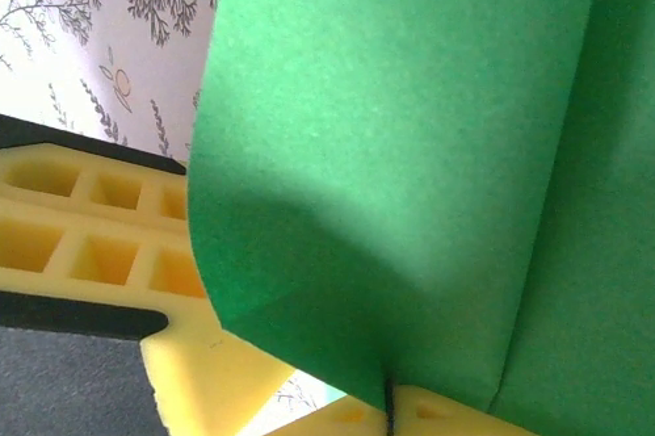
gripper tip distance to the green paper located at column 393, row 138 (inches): 2.2
